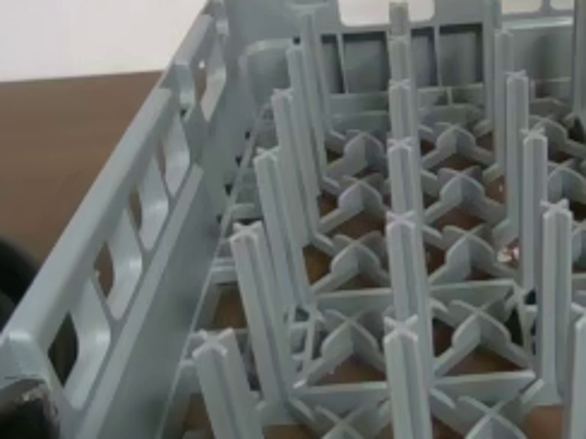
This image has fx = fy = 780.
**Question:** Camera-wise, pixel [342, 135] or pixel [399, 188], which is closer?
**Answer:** pixel [399, 188]

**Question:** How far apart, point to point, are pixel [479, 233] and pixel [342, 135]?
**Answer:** 14.1 cm

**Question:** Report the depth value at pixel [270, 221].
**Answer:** 33.6 cm

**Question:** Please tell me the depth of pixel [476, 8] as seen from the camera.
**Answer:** 48.3 cm

